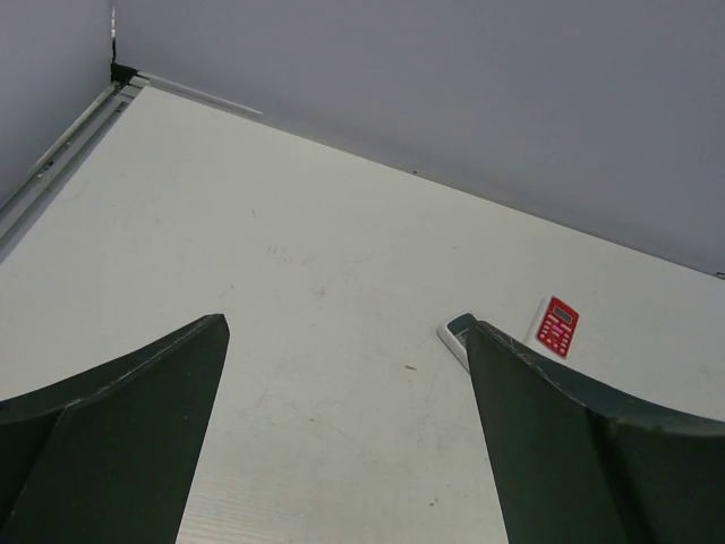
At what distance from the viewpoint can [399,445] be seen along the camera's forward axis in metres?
0.403

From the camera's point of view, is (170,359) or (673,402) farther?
(673,402)

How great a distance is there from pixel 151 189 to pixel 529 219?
568 mm

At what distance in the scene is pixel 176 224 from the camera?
474 millimetres

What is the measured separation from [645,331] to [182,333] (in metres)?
0.705

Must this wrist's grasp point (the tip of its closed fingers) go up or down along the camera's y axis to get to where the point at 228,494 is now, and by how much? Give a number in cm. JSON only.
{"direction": "down", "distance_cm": 14.6}

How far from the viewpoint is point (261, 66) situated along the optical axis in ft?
2.042

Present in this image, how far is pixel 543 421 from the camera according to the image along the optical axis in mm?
87

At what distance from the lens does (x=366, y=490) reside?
36.8 centimetres

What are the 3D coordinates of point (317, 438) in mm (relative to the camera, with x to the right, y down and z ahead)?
(-36, 138, 381)

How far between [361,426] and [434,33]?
493 mm

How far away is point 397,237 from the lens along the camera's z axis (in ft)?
1.927

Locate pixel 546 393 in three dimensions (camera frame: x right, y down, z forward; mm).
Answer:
(36, 22, 85)

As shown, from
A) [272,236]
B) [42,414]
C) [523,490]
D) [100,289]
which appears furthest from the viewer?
[272,236]

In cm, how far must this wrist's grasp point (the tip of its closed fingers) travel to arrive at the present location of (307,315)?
31.4

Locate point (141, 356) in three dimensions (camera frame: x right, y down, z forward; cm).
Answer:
(-5.2, 1.9, 10.6)

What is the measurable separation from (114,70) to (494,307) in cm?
61.6

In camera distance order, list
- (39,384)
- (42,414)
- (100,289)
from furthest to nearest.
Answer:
(100,289)
(39,384)
(42,414)

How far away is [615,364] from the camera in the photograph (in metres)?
0.578

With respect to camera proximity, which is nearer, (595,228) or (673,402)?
(673,402)

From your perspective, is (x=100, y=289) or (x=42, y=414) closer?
(x=42, y=414)

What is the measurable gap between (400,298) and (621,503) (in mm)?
458

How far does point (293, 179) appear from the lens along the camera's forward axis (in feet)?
1.933

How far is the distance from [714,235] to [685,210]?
0.100m

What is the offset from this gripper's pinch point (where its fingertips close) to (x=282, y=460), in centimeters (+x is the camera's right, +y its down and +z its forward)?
(-5.8, 13.2, 21.0)

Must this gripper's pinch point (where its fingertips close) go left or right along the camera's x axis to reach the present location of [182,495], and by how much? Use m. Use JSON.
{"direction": "left", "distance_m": 0.042}

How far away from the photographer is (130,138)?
534 mm
